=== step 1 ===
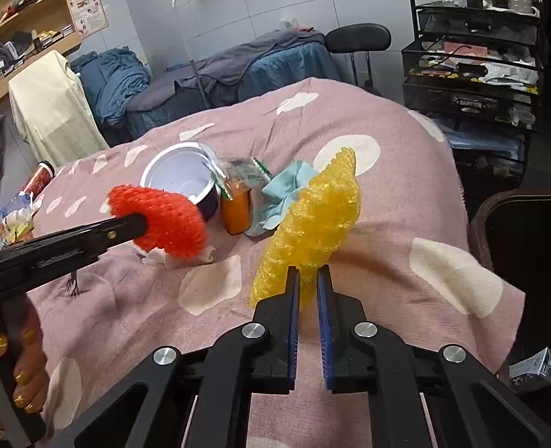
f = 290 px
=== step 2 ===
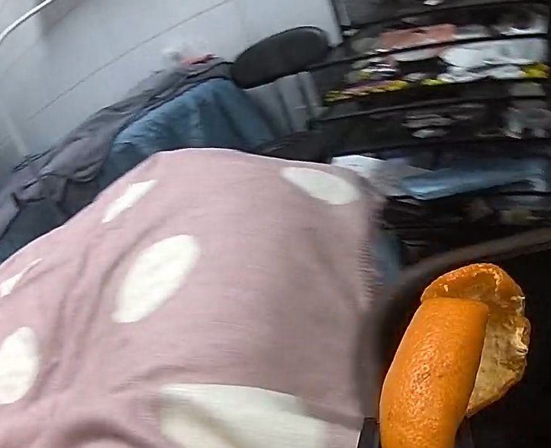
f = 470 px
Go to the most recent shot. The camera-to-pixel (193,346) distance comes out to 22.8 cm.
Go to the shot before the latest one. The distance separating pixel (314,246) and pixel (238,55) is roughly 104.0 cm.
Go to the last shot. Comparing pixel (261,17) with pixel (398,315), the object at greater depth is pixel (261,17).
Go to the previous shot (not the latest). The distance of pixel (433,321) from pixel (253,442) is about 11.1 cm.
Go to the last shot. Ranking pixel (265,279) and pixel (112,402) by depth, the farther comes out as pixel (265,279).
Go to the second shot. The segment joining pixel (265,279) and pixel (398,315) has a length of 8.2 cm.
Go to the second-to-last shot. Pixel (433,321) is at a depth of 13.2 cm.
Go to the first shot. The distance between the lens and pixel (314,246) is 11.1 cm.
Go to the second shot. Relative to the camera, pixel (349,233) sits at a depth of 36.7 cm.
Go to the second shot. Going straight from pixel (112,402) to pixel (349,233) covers 22.9 cm.
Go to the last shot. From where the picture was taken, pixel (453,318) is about 11.1 cm away.
